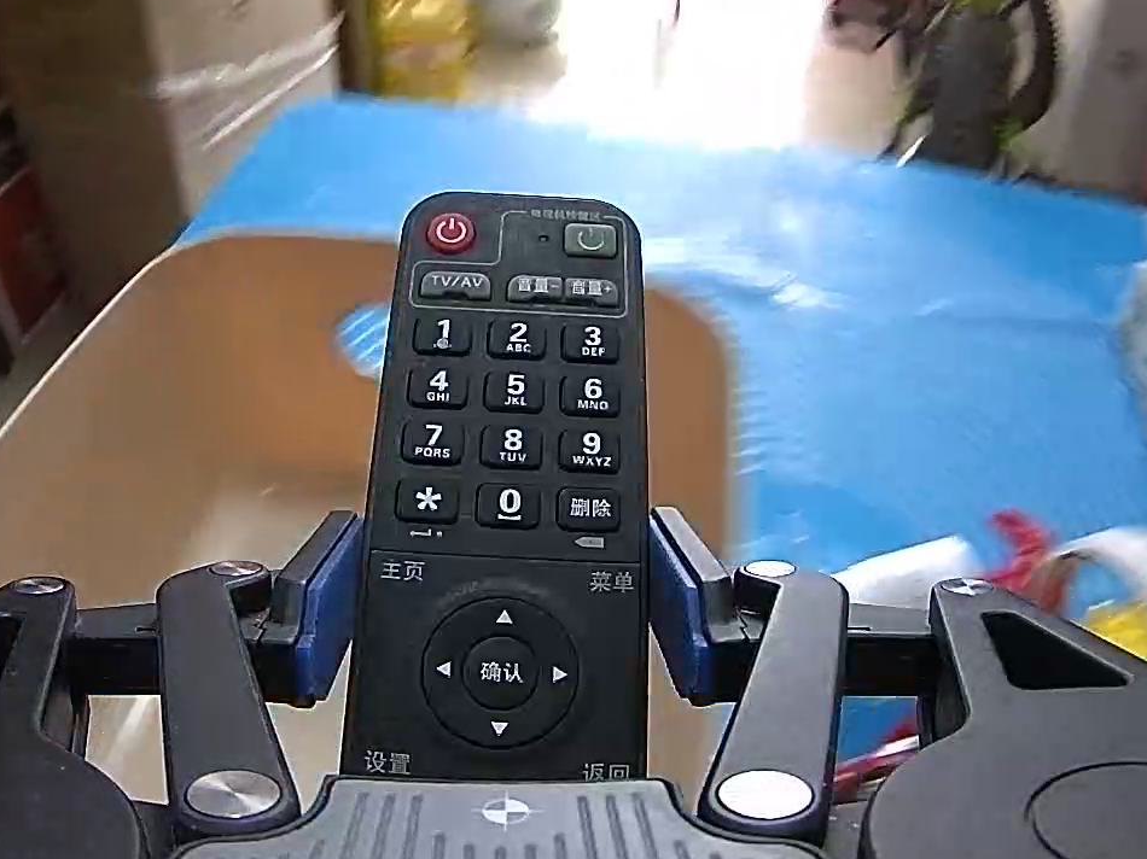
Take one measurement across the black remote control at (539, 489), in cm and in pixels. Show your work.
True size ≈ 3.9 cm
Endpoints: (371, 482), (646, 495)
Apparent size = √((646 - 371)² + (495 - 482)²) = 275 px
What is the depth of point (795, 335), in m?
0.43
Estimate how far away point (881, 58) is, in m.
1.73
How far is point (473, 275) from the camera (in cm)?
14.0
